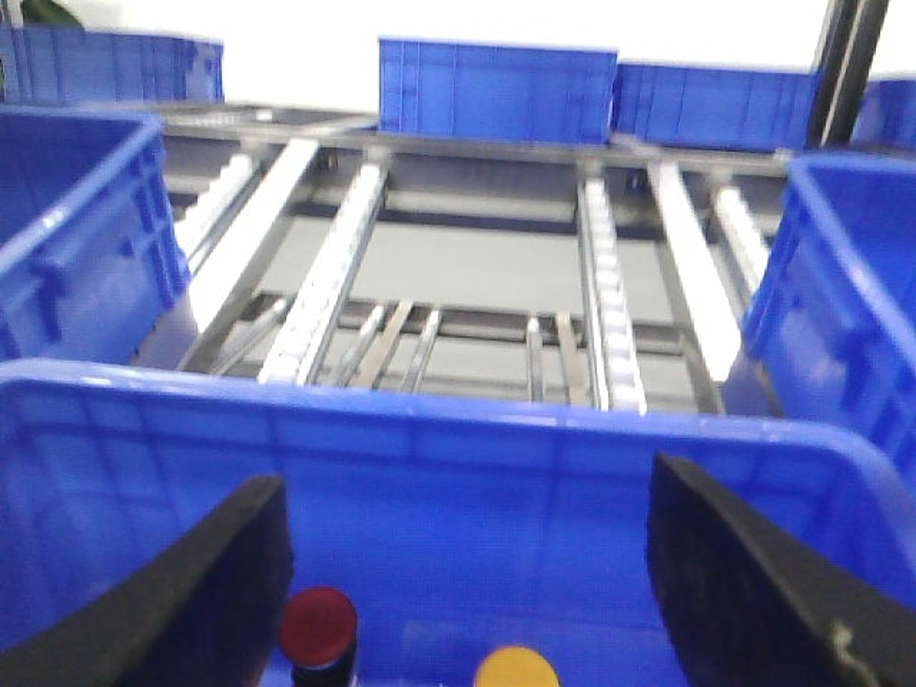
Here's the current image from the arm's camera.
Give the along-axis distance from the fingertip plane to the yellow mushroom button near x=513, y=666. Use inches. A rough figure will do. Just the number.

6

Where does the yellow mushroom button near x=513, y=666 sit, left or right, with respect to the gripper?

right

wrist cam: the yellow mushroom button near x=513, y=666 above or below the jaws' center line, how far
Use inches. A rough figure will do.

down by 7

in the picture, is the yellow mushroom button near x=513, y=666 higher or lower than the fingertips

lower

